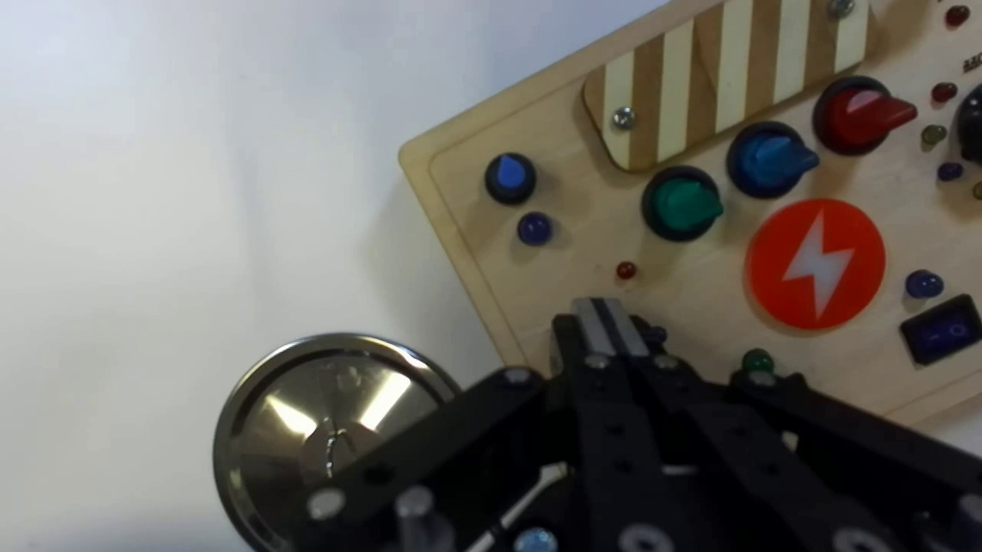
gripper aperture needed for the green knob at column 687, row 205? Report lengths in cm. Roughly 1.6 cm.
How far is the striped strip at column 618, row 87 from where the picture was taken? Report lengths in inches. Roughly 6.2 in.
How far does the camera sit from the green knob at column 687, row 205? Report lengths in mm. Roughly 155 mm.
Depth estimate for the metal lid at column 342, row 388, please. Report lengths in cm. Roughly 20.8 cm.
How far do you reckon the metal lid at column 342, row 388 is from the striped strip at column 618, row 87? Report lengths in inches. Roughly 5.5 in.
